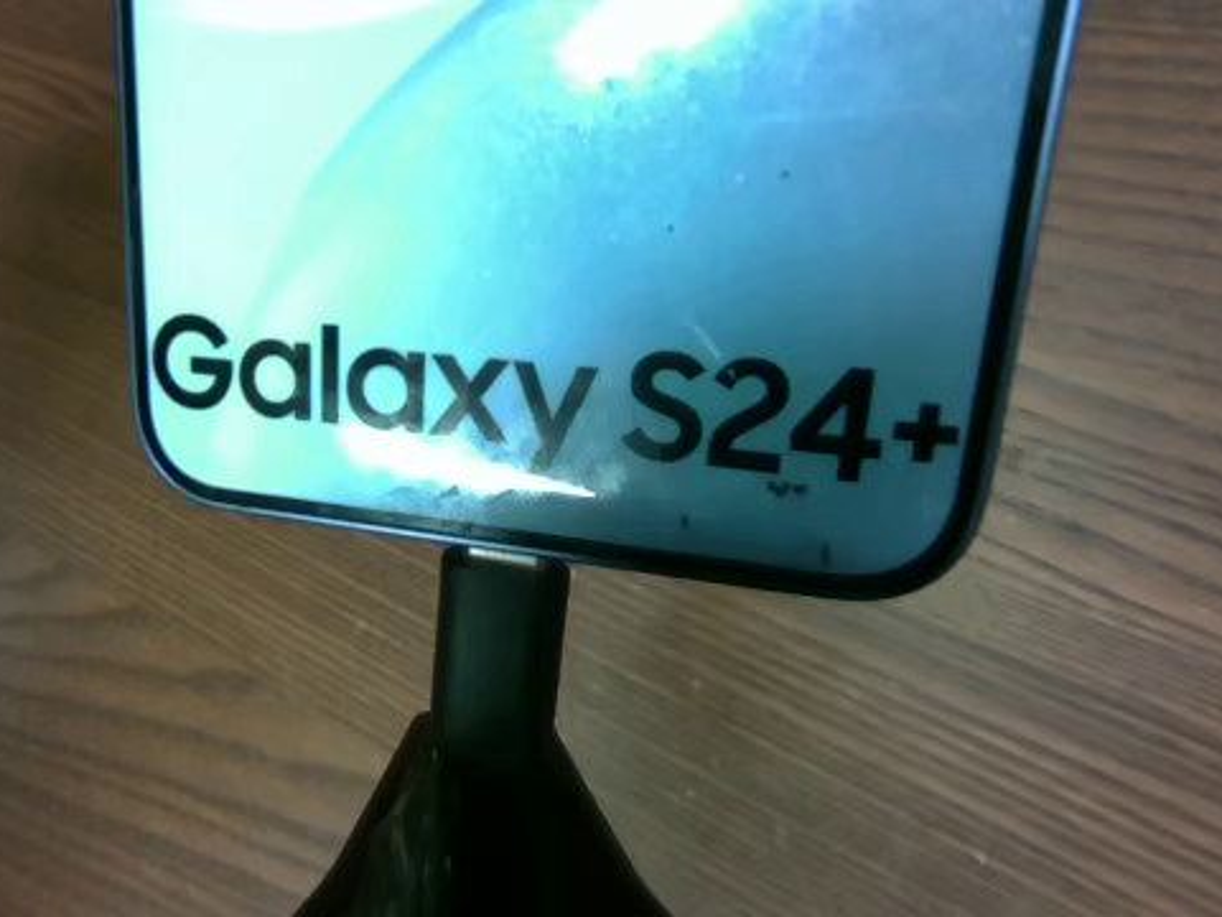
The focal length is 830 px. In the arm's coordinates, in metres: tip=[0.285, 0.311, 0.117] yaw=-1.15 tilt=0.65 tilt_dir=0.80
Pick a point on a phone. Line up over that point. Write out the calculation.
Phone: pixel (581, 253)
Spot straight below the gripper: (637, 667)
Offset right in the image ≈ 0.016 m, after correcting for the viewing angle (in raw pixels, the point is left of the landing spot)
Offset up in the image ≈ 0.046 m
Image right, in the arm's axes = (cos(yaw), sin(yaw)) = (cos(-1.15), sin(-1.15)) = (0.408, -0.913)
Image up, in the arm's axes = (-sin(yaw), cos(yaw)) = (0.913, 0.408)
Move = offset right × image right + offset up × image up = 0.016 × (0.408, -0.913) + 0.046 × (0.913, 0.408) = (0.049, 0.004) m
Target = tip + move = (0.285, 0.311) + (0.049, 0.004) = (0.334, 0.315) m
Length of the move = √(0.049² + 0.004²) = 0.049 m
Lined up before moving (within 0.02 m)? 0.049 ≥ 0.02, so no
